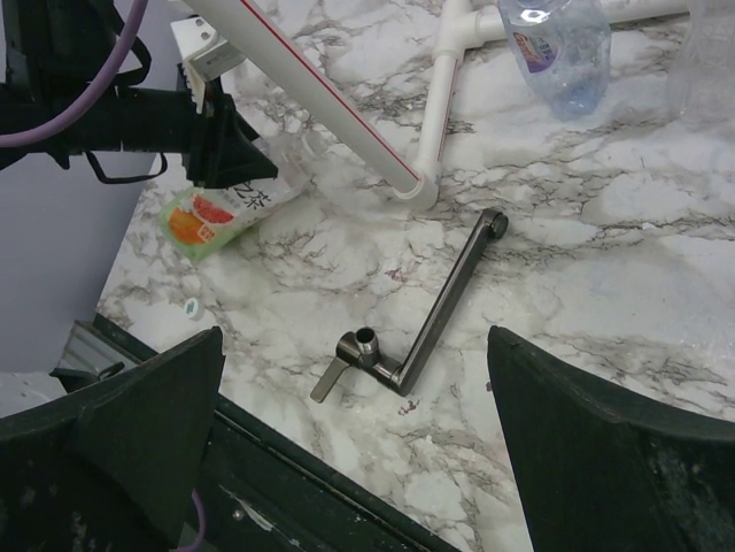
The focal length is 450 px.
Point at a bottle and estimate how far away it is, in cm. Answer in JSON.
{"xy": [557, 37], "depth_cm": 30.6}
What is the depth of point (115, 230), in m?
0.774
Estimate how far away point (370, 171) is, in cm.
52.4
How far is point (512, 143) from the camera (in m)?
0.443
